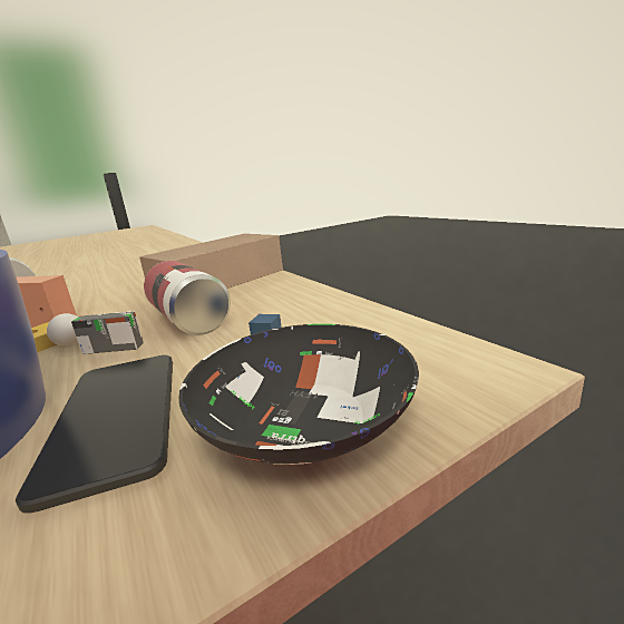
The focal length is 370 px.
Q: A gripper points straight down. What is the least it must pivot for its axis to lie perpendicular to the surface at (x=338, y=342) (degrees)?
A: 54
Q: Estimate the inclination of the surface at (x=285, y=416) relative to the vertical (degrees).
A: 90
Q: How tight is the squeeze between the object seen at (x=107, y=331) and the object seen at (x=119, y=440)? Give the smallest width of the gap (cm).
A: 4.4
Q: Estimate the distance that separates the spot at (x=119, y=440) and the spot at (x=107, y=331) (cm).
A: 17.8
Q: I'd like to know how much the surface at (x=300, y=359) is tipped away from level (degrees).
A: 42
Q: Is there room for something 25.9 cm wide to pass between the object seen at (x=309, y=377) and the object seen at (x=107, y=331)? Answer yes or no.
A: no
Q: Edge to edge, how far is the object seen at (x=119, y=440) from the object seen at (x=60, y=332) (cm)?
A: 9.2
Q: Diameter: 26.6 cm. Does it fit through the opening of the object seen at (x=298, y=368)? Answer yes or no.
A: no
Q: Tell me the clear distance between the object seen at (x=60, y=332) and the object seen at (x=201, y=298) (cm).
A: 7.3
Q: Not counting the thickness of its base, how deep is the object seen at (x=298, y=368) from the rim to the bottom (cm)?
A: 3.6
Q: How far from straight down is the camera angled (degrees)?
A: 70
